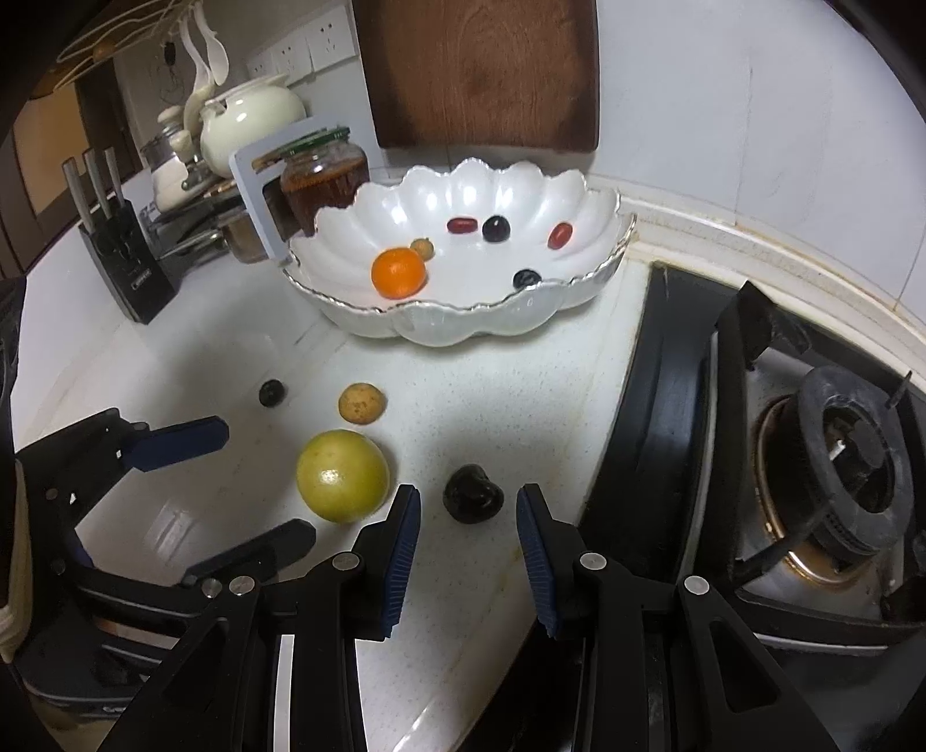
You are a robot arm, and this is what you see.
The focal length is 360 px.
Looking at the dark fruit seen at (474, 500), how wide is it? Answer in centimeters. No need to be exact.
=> I'd estimate 3 cm.
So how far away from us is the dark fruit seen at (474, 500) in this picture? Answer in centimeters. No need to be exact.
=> About 16 cm.
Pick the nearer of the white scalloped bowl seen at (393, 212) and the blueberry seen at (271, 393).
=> The blueberry is closer.
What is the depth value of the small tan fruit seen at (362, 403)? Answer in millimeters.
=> 204 mm from the camera.
